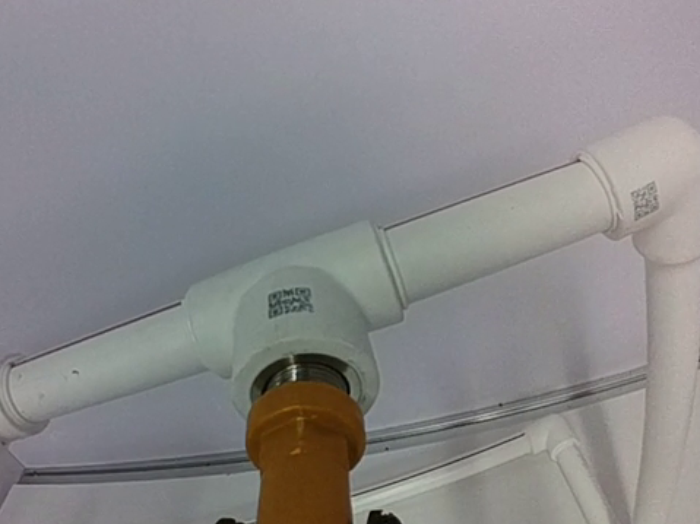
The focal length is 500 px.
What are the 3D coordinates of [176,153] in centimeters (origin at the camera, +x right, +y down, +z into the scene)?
(-16.1, -10.3, 44.5)

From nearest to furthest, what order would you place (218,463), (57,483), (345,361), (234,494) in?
(345,361)
(234,494)
(218,463)
(57,483)

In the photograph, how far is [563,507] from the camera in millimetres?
424

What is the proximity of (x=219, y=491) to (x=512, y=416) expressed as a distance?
379 millimetres

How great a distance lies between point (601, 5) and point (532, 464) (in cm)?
44.7

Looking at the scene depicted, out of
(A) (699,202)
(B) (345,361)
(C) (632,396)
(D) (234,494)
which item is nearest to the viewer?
(B) (345,361)

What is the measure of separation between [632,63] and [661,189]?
0.319 m

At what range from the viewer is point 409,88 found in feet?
1.338

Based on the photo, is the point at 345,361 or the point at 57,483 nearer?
the point at 345,361

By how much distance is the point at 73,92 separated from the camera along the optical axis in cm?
41.4

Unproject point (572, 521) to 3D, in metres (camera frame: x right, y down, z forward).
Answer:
(0.219, 0.244, 0.408)

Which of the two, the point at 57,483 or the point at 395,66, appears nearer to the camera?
the point at 395,66

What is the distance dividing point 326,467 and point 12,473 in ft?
3.120

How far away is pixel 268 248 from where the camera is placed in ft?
1.616

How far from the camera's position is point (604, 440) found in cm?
47.2

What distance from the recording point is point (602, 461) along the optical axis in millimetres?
448

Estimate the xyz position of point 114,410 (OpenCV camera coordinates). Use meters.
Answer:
(-0.330, 0.210, 0.635)

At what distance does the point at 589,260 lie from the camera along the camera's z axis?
47.8 cm

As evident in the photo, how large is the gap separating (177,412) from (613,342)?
1.821 ft

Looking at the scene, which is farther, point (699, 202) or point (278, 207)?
point (278, 207)

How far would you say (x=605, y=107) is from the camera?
403 mm

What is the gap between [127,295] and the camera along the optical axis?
0.531m

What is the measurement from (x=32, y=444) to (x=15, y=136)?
1.859ft
